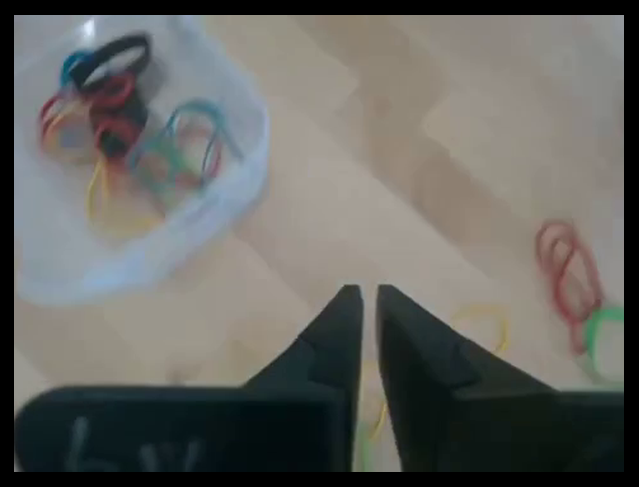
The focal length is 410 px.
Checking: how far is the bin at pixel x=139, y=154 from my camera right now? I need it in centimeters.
27
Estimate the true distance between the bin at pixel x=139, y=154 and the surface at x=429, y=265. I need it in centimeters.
20
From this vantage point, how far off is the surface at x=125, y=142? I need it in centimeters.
27
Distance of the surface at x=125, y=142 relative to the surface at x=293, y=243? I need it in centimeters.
13
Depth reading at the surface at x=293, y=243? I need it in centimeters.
27
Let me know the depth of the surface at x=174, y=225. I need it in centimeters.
26
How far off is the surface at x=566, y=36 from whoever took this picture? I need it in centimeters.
30
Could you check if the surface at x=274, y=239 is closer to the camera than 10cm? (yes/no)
No.
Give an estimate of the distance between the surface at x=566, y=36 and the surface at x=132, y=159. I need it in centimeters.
32
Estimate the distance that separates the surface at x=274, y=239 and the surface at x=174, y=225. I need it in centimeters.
6
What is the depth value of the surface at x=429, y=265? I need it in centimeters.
27
